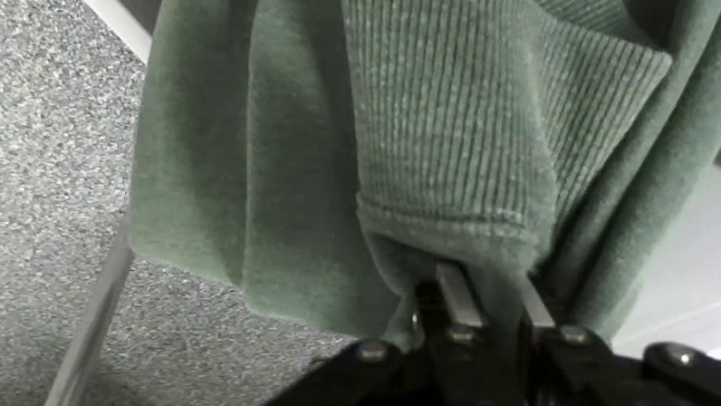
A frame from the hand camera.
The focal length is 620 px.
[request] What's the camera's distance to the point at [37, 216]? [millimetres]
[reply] 1342 mm
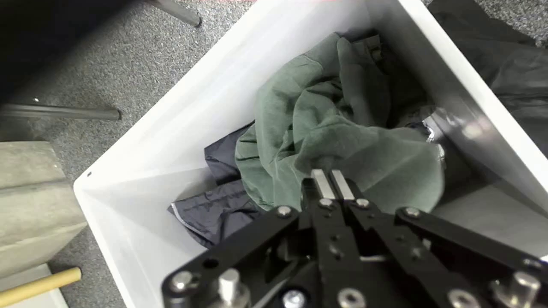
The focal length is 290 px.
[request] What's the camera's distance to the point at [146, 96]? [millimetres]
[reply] 1438 mm
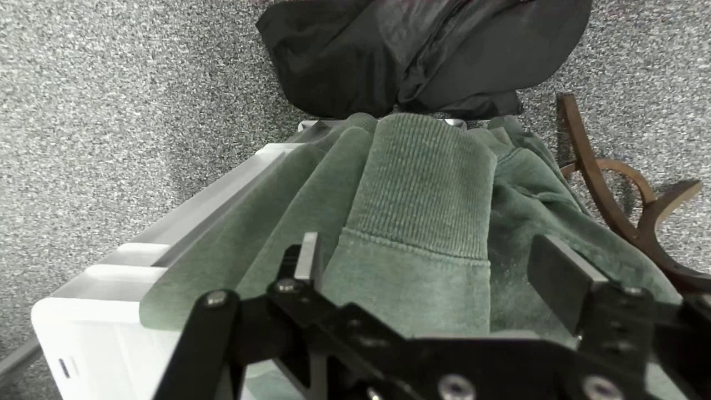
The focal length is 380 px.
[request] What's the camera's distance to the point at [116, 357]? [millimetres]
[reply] 295 mm
